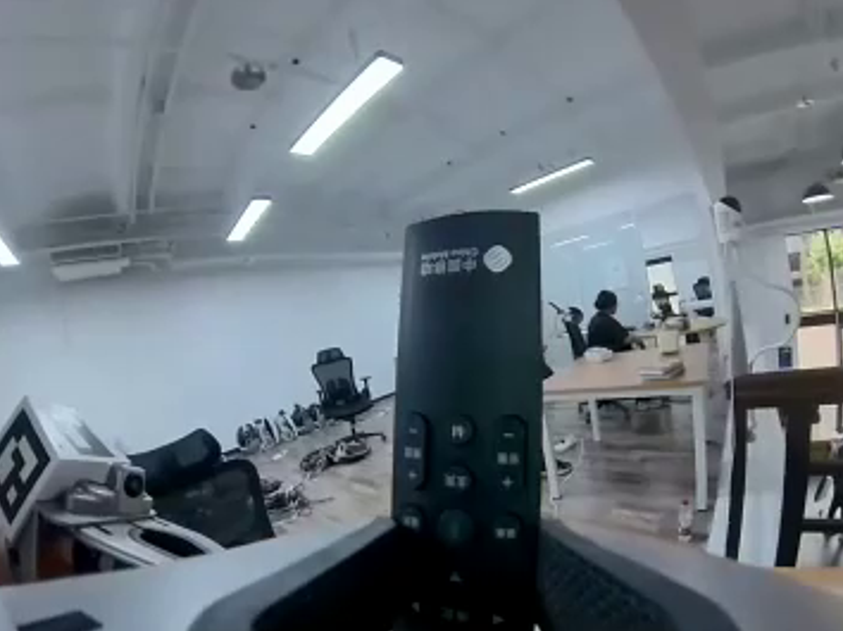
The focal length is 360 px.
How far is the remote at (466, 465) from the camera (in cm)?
10.2
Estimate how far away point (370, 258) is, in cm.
639.0
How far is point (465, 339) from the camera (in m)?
0.10
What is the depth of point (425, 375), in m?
0.10
